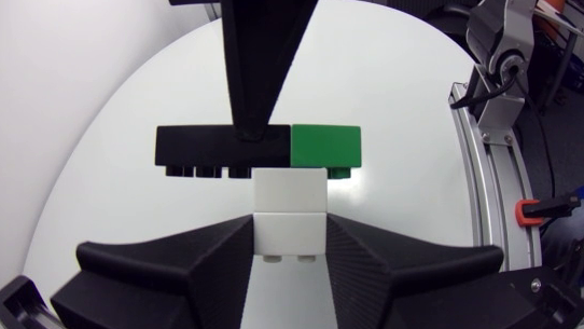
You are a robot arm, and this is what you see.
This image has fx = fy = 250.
In this image, the depth of the green brick at (x=327, y=145) is roughly 108 mm.
In this image, the depth of the black brick at (x=222, y=149) is roughly 106 mm.
In camera coordinates, the white brick at (x=290, y=199) has a depth of 105 mm.
